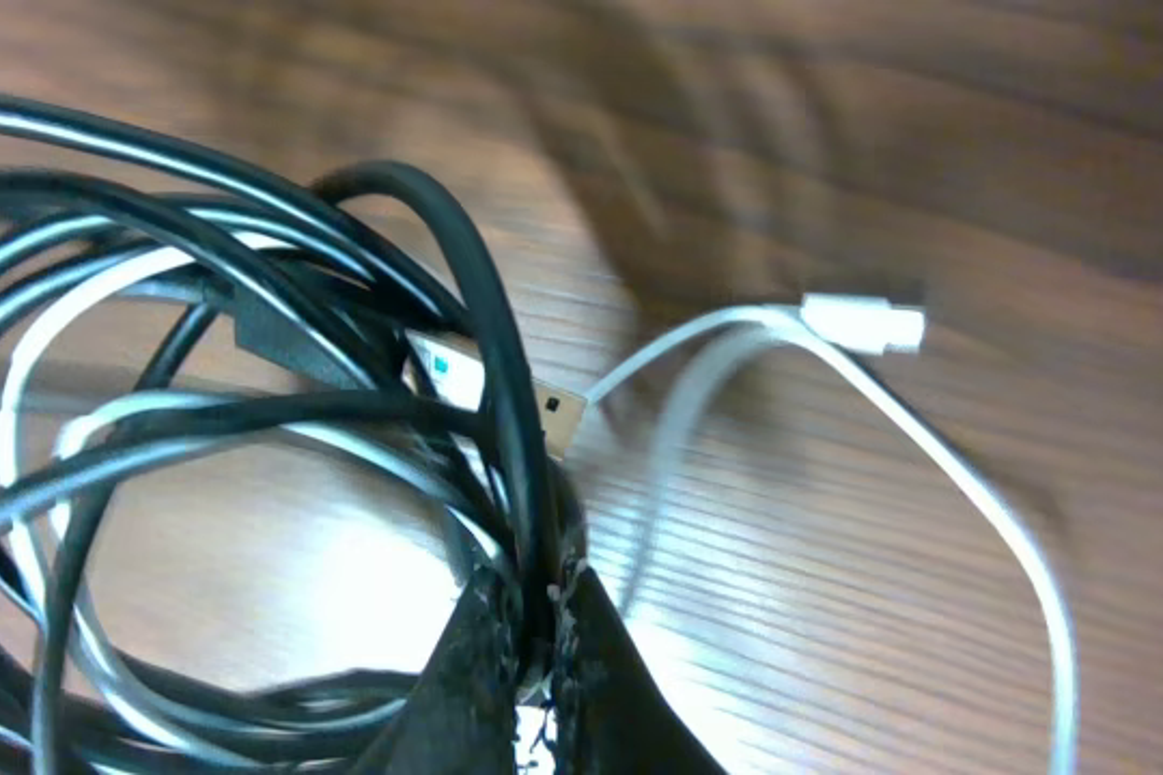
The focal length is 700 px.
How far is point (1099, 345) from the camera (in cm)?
13.9
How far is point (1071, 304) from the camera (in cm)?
14.0
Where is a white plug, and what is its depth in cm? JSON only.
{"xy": [871, 326], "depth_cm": 15.0}
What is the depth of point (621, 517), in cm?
17.1
